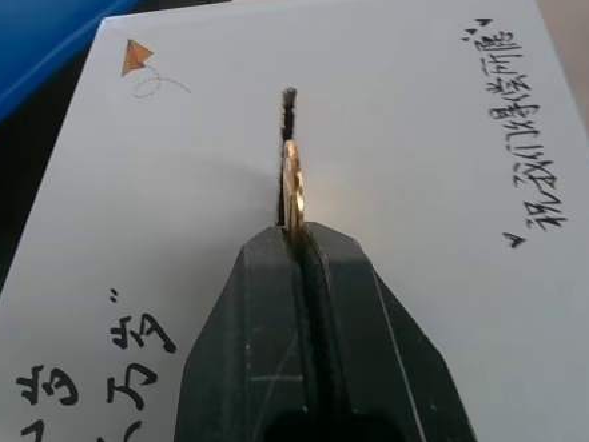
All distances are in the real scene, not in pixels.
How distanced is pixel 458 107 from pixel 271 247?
0.07m

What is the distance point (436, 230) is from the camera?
4.26 inches

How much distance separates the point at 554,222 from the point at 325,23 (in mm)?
75

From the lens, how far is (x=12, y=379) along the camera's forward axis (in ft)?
0.32

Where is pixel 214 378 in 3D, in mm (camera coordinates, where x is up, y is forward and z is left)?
(-18, 61, 9)

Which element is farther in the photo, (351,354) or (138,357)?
(138,357)

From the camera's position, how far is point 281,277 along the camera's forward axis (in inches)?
2.86

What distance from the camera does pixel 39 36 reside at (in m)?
0.16

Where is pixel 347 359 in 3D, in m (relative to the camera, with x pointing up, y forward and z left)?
(-0.016, 0.062, -0.006)

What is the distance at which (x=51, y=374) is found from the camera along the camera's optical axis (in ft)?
0.32

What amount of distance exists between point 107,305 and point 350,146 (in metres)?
0.06

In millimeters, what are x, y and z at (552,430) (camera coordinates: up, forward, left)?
(-34, 89, -41)

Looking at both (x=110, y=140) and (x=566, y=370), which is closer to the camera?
(x=566, y=370)

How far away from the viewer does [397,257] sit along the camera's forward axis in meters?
0.11

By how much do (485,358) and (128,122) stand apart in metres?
0.10

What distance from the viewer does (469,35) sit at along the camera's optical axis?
0.13 metres

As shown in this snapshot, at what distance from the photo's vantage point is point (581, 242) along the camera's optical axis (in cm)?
10.5

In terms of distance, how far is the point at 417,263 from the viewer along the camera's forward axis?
105mm

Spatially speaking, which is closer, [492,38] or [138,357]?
[138,357]

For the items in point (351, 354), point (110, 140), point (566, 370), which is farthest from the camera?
point (110, 140)

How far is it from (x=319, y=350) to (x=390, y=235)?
1.84 inches

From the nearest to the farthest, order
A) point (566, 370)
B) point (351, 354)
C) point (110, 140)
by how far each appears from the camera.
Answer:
point (351, 354) → point (566, 370) → point (110, 140)

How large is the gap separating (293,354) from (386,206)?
0.183ft
